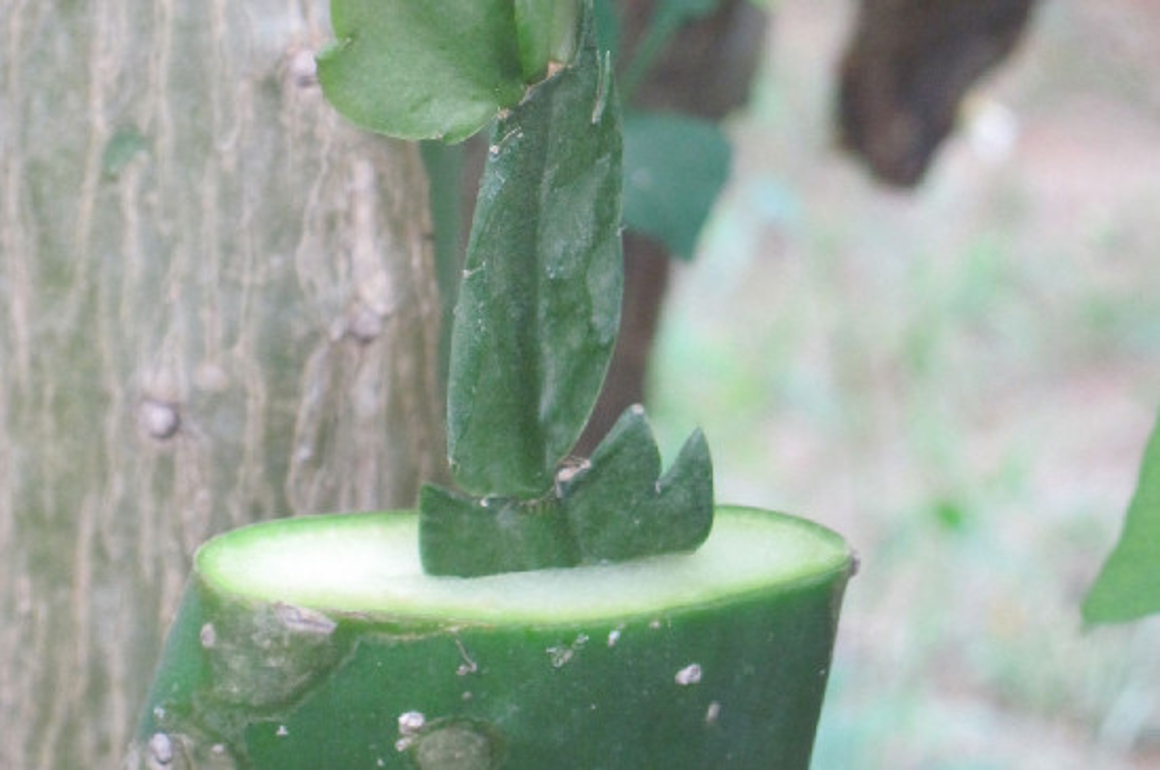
- depth reading for the dark green flattened stem segment @ (x=494, y=667): 25.9 cm
- point (x=363, y=285)-the notched leaf-like segment @ (x=536, y=287) closer to camera: the notched leaf-like segment @ (x=536, y=287)
- the dark green flattened stem segment @ (x=494, y=667) to the notched leaf-like segment @ (x=536, y=287) dist: 3.7 cm
- distance camera to point (x=74, y=323): 34.6 cm
